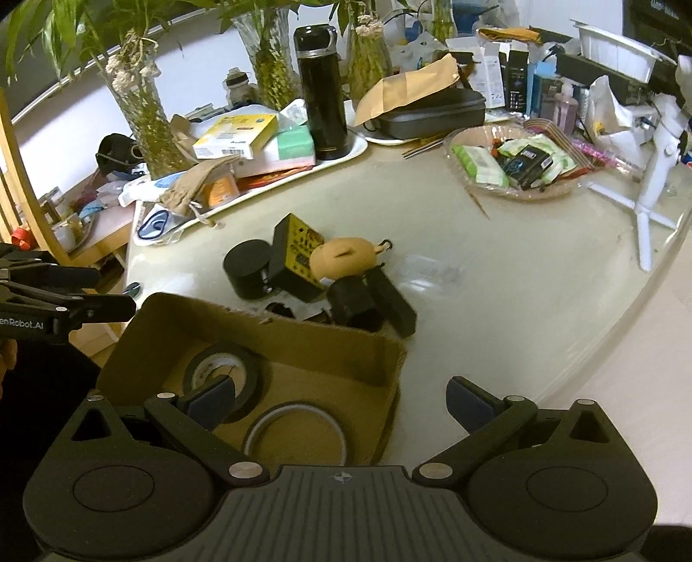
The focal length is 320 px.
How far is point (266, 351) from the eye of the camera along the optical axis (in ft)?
0.908

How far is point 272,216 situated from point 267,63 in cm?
32.2

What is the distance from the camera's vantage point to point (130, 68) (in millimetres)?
240

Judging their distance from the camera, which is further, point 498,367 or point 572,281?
point 572,281

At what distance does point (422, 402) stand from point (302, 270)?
16.3 cm

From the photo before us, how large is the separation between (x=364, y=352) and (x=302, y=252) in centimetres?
14.1

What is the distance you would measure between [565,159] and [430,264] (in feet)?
1.057

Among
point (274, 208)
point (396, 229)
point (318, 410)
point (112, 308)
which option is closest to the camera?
point (112, 308)

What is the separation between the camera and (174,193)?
41.9 cm

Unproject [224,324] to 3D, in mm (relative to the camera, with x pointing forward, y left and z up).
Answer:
(265, 102, -21)

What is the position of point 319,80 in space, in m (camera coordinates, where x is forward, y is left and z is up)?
(0.419, 0.036, 0.342)

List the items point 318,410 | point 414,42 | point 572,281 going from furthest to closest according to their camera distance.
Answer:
point 414,42 → point 572,281 → point 318,410

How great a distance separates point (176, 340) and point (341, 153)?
16.05 inches

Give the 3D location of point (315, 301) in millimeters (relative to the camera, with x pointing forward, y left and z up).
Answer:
(334, 29, -2)

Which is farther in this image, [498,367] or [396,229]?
[396,229]

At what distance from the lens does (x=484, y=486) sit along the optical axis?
0.047 metres

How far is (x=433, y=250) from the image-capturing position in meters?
0.362

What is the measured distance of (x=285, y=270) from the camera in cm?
29.4

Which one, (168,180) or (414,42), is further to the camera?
(414,42)

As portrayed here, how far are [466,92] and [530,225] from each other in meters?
0.319

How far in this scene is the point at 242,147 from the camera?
1.410ft

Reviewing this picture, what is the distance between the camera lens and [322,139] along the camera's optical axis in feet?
1.640

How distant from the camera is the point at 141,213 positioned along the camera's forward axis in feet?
1.621
